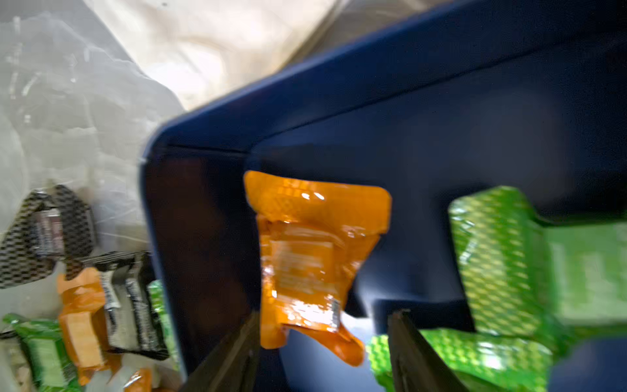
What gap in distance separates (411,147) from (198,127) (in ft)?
0.303

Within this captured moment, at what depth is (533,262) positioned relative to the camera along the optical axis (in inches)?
3.25

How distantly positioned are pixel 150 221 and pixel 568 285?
0.156 metres

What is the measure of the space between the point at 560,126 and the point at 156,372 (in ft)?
0.970

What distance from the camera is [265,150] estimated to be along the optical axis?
0.127 m

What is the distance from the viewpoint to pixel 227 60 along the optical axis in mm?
123

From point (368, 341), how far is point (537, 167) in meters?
0.112

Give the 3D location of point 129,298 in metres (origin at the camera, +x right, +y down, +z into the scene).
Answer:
(-0.133, 0.067, 0.156)

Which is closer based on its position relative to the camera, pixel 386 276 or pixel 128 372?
pixel 386 276

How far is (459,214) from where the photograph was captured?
88 millimetres

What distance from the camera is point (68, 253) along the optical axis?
0.167 metres

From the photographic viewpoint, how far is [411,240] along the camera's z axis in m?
0.111

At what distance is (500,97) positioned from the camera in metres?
0.094

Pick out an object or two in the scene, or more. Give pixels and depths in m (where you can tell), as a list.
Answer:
- orange cookie [305, 251]: 0.103 m
- storage box [407, 84]

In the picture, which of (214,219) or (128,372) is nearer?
(214,219)

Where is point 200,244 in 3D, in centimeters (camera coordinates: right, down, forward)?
(-5.3, 2.0, 10.0)

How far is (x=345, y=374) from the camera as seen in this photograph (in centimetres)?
12.9
